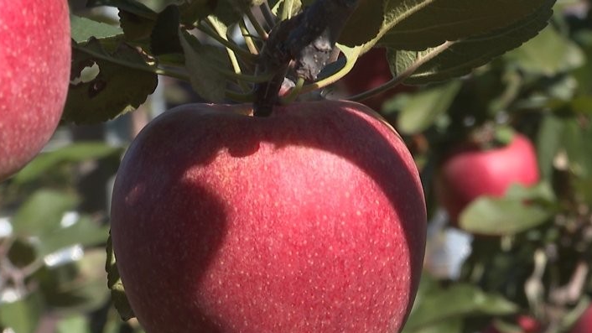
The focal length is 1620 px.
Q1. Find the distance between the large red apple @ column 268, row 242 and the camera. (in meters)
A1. 0.453 m

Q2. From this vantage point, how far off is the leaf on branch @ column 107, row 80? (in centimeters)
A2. 47.0 cm

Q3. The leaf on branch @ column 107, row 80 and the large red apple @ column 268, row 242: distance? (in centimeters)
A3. 6.9 cm

